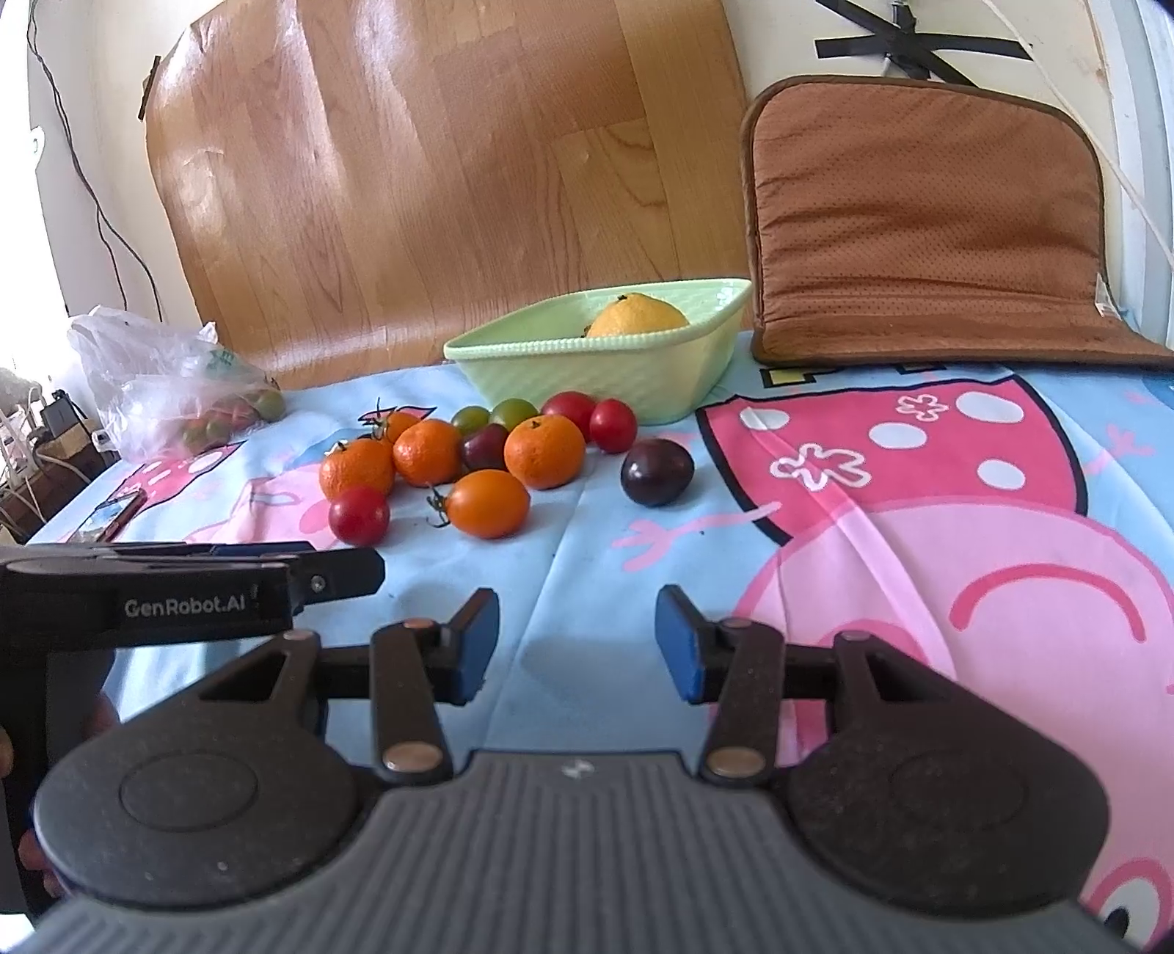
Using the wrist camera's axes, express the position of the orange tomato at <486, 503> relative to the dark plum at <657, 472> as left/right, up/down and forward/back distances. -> 6.9 cm to the left / 1.3 cm down / 0.3 cm forward
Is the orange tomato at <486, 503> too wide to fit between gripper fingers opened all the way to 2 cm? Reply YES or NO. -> YES
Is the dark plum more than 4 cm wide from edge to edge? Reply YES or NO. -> NO
